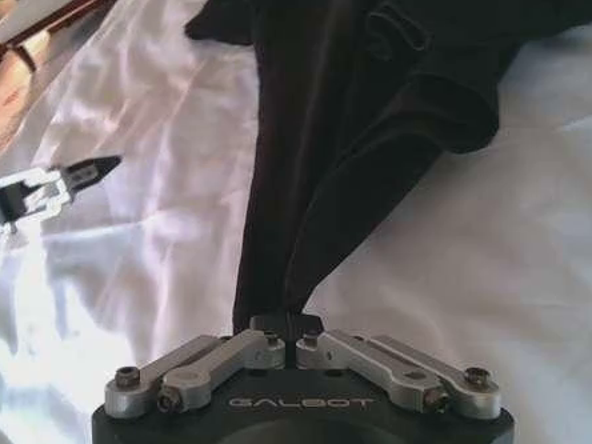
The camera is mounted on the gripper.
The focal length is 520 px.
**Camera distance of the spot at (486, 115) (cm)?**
About 28.0 centimeters from the camera.

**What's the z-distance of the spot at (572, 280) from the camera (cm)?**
About 24.0 centimeters.

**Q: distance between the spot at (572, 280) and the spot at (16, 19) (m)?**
The distance is about 4.042 meters.

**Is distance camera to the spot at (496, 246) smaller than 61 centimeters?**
yes

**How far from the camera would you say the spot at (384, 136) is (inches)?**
11.1 inches.

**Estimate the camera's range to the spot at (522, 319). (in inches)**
Depth: 9.4 inches.

